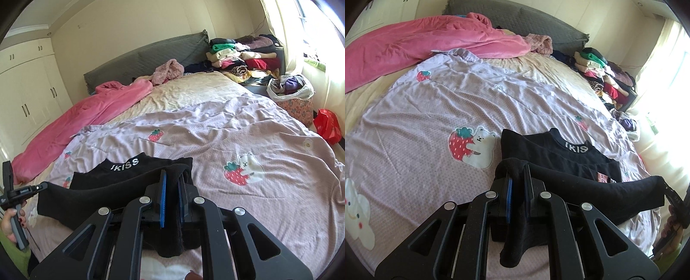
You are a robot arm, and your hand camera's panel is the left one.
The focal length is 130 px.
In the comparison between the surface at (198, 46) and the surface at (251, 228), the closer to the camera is the surface at (251, 228).
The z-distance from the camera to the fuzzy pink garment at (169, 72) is 1468 mm.
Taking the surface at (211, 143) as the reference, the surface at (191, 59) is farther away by 1280 mm.
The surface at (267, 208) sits 165 mm from the camera.
